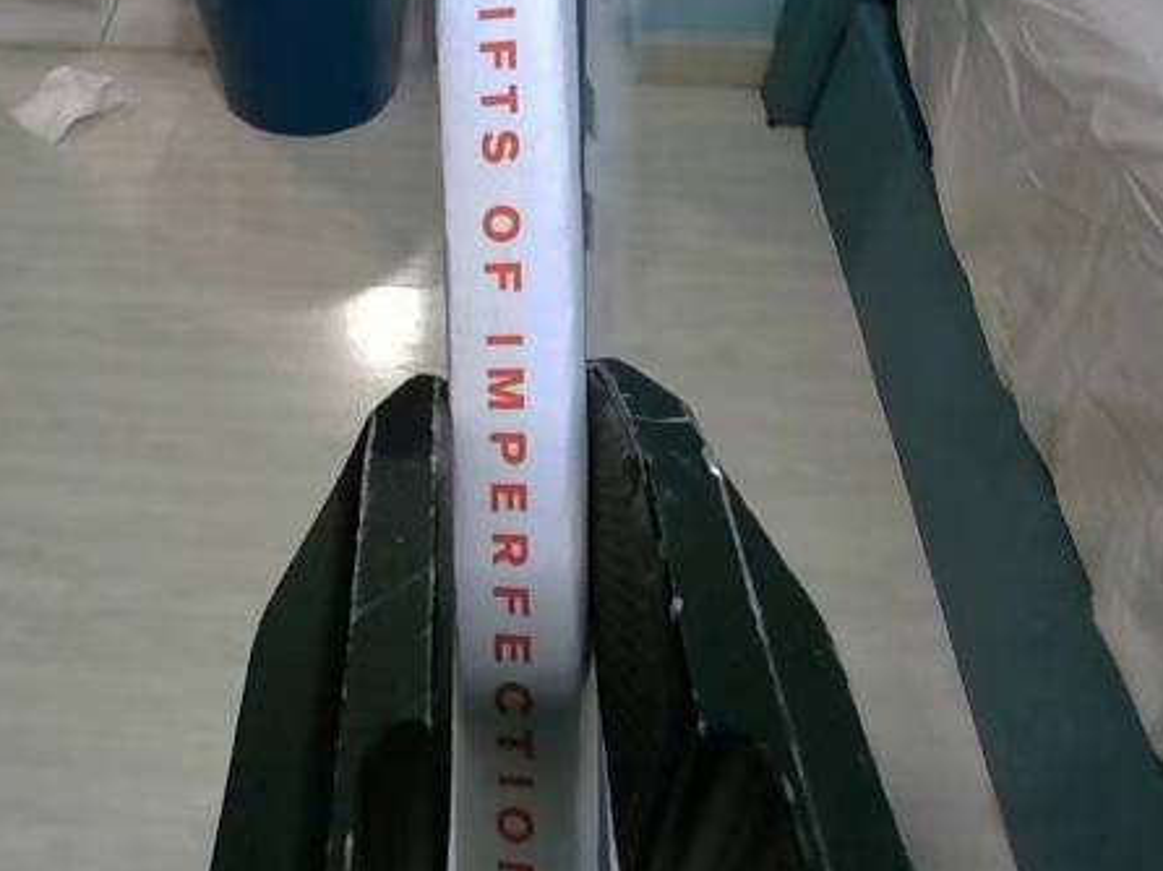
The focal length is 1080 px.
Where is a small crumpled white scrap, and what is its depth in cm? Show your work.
Position in the image: (66, 97)
Opposite edges: (20, 127), (108, 74)
Size in the image = sqrt((108 - 20)^2 + (127 - 74)^2) = 103 px
True size ≈ 11.8 cm
Distance = focal length * true size / size in the image = 1080 * 11.8 / 103 = 123.7 cm
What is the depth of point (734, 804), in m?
0.066
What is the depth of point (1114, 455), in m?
0.647
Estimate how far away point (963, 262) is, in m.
0.838
